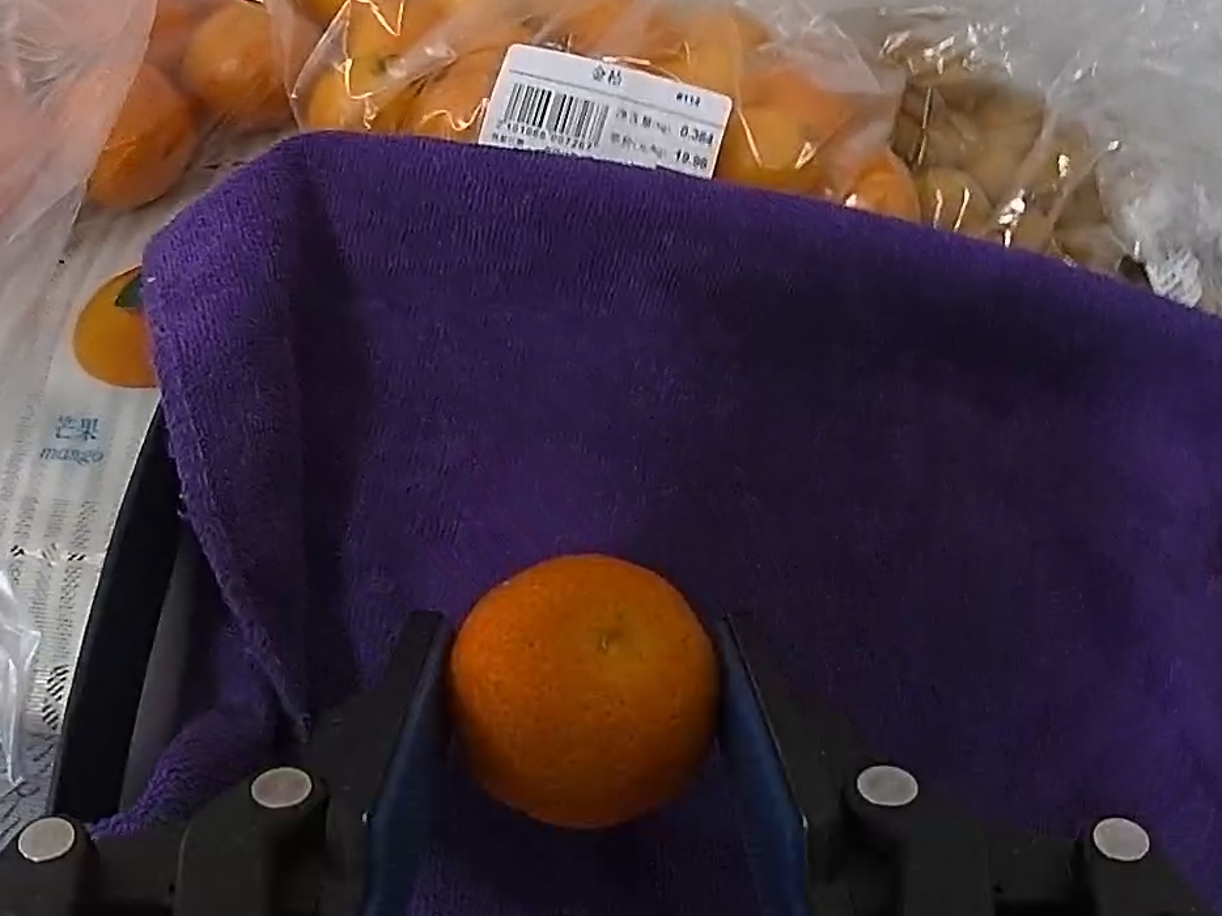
- Direction check: does moving the orange @ (584, 669) to the purple cloth @ (984, 480) mean going left or right in the image?
- Right.
- Which is it in the photo: is the orange @ (584, 669) up or down from the purple cloth @ (984, 480)?
- Down.
- If the robot picked up the orange @ (584, 669) and carried it to the purple cloth @ (984, 480), would that object end up farther from the camera or closer to it than where it started?
- Farther.
- Is the orange @ (584, 669) under 86 mm across? Answer yes or no.
- Yes.
